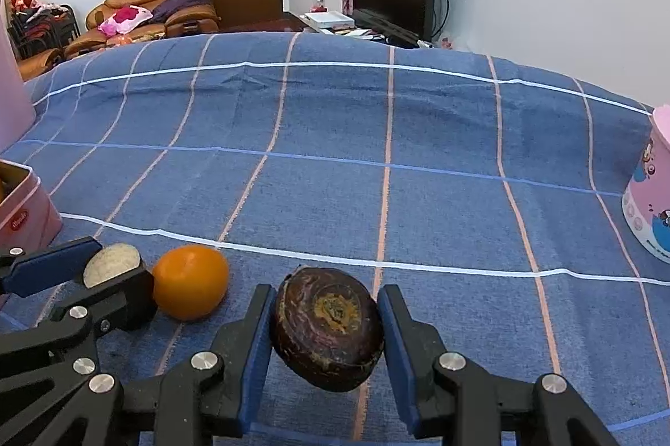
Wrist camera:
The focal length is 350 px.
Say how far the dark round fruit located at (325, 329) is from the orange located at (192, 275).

7.3 centimeters.

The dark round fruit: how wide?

3.6 centimeters.

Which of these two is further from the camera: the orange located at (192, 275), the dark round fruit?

The orange.

